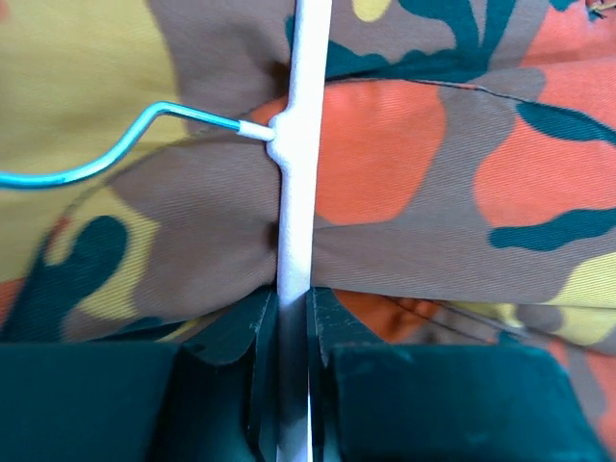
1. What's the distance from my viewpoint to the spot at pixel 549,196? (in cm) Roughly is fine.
12 cm.
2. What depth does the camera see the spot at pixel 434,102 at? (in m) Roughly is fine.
The spot at pixel 434,102 sits about 0.12 m away.
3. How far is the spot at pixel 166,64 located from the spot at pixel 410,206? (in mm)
Roughly 81 mm.
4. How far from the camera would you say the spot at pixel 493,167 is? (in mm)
The camera is 119 mm from the spot at pixel 493,167.
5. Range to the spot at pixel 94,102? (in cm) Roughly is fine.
Depth: 10 cm.
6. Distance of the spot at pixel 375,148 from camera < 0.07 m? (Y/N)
N
